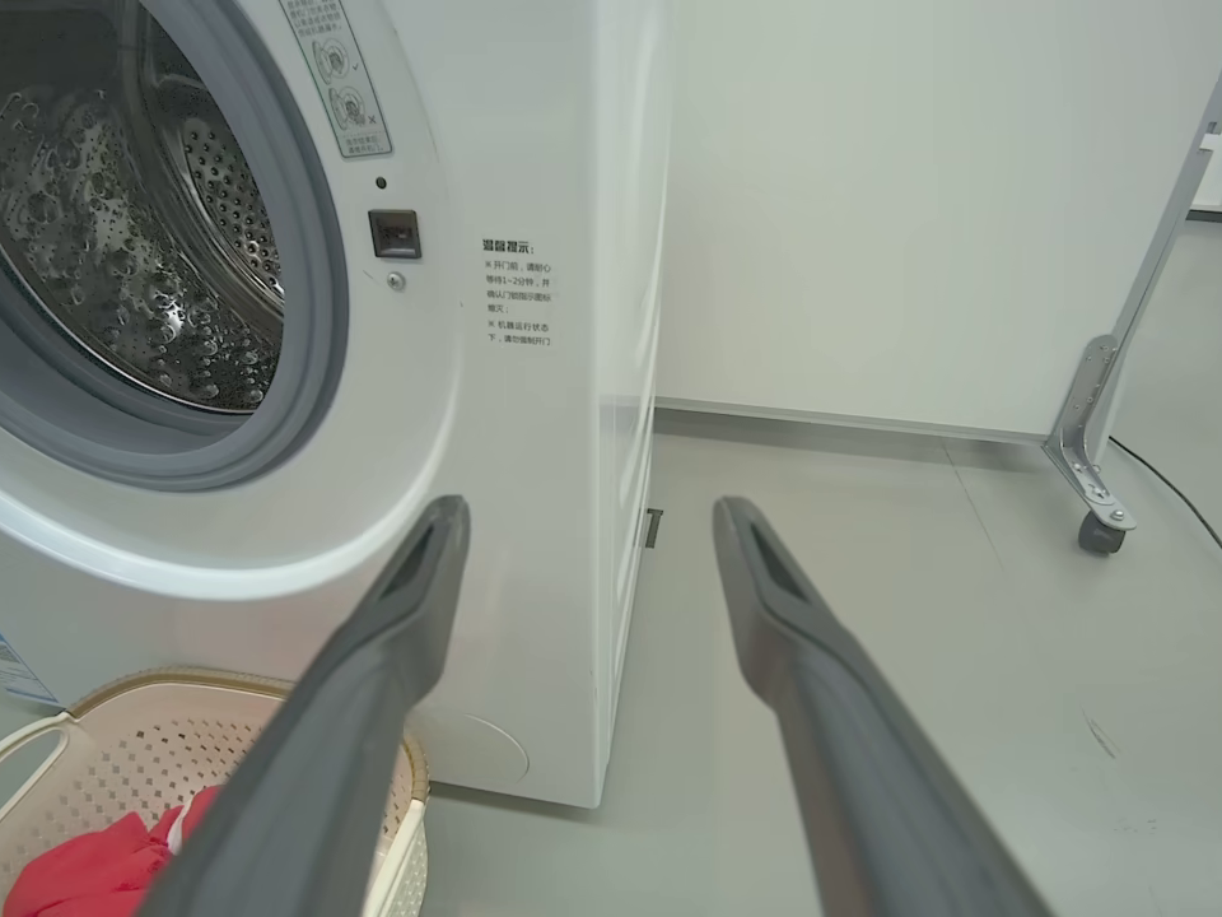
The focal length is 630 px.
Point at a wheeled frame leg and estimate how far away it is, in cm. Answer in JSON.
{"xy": [1106, 524], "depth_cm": 70.8}
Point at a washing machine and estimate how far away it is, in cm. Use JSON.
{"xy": [206, 252], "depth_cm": 65.4}
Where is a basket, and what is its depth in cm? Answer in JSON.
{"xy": [155, 736], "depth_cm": 45.7}
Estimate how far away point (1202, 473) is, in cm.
86.6
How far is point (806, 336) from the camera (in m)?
0.830
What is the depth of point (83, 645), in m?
0.470
